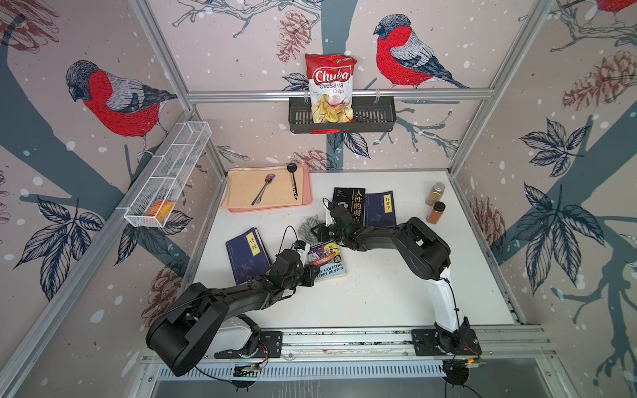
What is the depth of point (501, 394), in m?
0.671
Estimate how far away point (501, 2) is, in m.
0.745
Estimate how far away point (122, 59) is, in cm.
67.6
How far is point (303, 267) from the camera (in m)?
0.795
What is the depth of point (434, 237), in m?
0.589
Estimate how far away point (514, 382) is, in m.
0.698
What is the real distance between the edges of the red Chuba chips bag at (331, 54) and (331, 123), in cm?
22.8
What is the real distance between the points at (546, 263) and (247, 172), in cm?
123.3
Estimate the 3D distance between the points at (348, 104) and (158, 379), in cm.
105.2
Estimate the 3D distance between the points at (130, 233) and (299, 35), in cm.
82.0
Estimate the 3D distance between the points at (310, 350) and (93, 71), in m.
0.957
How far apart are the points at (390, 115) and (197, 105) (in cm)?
78.4
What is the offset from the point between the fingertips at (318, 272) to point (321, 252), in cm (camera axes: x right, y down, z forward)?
1.3, -6.0, 4.9
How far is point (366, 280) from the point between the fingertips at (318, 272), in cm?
17.9
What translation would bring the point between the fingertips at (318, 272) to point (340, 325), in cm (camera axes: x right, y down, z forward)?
7.7, 14.4, -9.2
